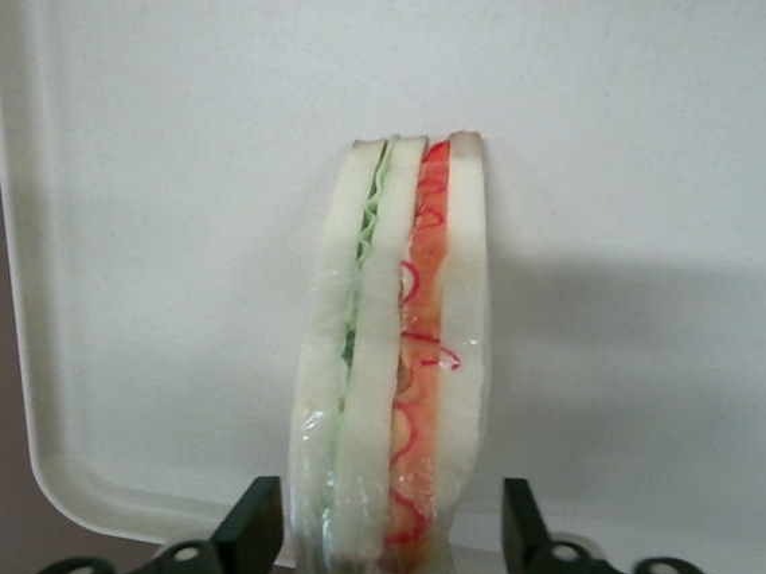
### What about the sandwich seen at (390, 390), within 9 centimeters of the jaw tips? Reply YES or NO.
YES

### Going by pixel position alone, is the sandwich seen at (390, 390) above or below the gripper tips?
above

